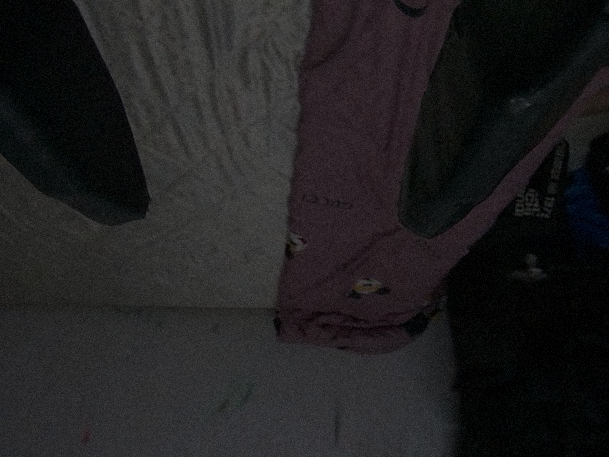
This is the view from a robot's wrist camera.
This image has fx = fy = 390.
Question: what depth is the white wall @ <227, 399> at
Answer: 120.7 centimeters.

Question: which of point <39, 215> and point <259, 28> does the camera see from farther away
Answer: Point <39, 215>.

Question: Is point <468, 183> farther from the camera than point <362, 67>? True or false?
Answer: False.

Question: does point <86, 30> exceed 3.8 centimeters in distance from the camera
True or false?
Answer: True.

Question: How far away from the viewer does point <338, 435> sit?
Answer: 117.1 centimeters.

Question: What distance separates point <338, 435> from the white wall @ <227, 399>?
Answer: 35.5 centimeters.

